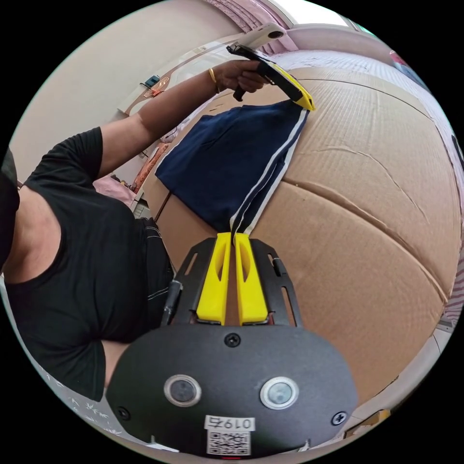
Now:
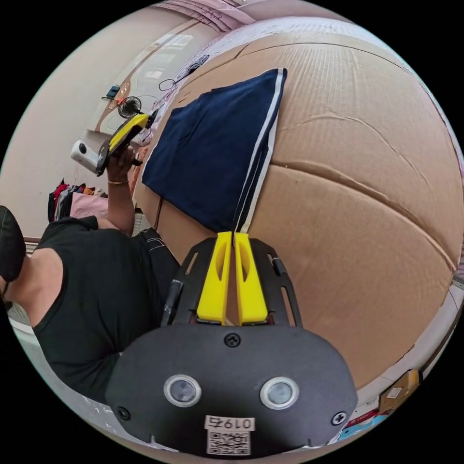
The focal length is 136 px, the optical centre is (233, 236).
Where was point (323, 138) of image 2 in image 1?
[334, 167]
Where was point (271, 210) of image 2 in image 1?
[275, 222]
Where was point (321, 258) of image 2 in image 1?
[316, 273]
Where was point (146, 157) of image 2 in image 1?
[165, 153]
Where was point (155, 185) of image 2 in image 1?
[167, 180]
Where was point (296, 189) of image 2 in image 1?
[302, 206]
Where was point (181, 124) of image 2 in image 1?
[207, 130]
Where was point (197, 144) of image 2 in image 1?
[218, 150]
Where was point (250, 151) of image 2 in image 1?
[266, 165]
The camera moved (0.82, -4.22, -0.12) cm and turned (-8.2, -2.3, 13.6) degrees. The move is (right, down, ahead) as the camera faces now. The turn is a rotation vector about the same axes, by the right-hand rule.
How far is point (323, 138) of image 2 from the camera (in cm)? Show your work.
In image 1: (334, 167)
Lens distortion: too large to triangulate
Estimated depth ~ 21.2 cm
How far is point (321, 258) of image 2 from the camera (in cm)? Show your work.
In image 1: (316, 273)
Lens distortion: too large to triangulate
Estimated depth ~ 22.5 cm
